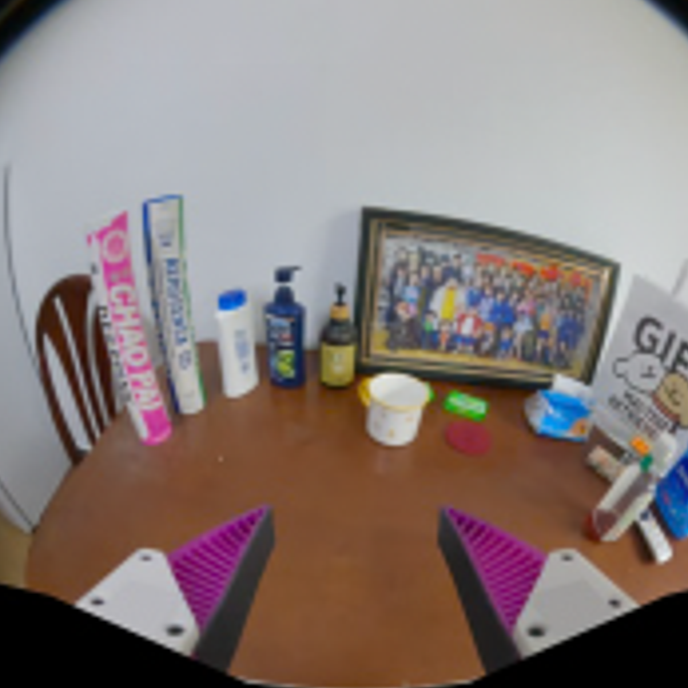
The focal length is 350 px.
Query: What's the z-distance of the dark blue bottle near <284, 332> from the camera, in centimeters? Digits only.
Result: 61.7
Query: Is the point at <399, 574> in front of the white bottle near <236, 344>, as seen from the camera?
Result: Yes.
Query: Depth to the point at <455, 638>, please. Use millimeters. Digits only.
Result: 270
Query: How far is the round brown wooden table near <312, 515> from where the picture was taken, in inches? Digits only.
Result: 17.0
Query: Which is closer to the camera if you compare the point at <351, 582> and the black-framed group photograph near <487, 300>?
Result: point at <351, 582>
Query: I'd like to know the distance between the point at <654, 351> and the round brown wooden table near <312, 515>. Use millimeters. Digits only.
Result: 696
